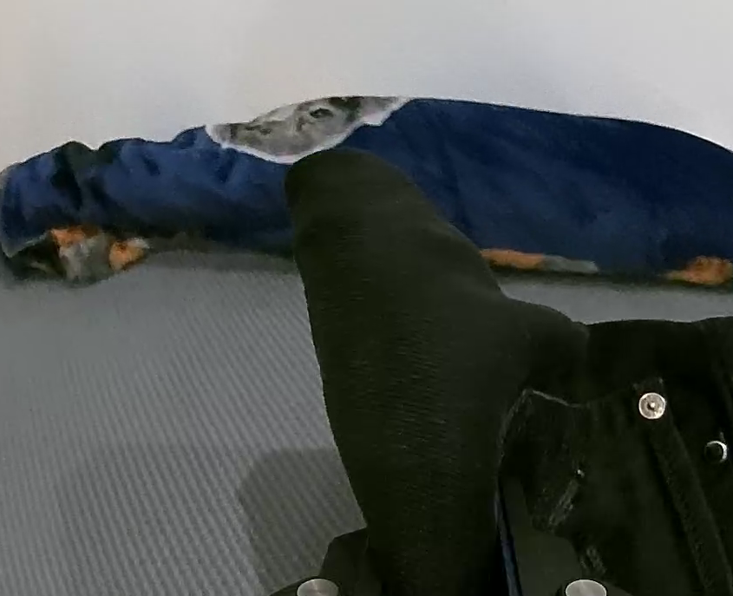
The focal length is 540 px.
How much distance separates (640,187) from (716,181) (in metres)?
0.085

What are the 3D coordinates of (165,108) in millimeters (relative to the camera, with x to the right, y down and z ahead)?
(-181, -168, 431)

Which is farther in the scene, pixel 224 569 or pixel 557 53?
pixel 557 53

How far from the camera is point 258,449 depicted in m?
0.269

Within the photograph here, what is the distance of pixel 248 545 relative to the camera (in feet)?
0.743

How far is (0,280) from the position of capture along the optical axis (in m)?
0.369

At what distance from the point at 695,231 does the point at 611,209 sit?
0.277 feet

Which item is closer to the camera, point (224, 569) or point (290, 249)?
point (224, 569)

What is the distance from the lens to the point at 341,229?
131mm

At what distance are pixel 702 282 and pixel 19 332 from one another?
54.5 centimetres

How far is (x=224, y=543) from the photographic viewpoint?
0.226 metres

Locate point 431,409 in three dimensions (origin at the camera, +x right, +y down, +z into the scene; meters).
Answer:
(0.013, 0.022, 0.106)

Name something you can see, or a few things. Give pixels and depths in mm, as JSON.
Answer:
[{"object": "black pants", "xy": [412, 388], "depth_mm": 107}, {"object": "grey mat", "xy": [39, 422], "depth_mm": 271}]

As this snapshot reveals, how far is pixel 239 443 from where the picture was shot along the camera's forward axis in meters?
0.271

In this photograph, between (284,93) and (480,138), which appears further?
(284,93)

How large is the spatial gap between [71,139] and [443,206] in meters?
0.356

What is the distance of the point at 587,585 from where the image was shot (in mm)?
76

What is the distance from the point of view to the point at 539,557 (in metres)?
0.086
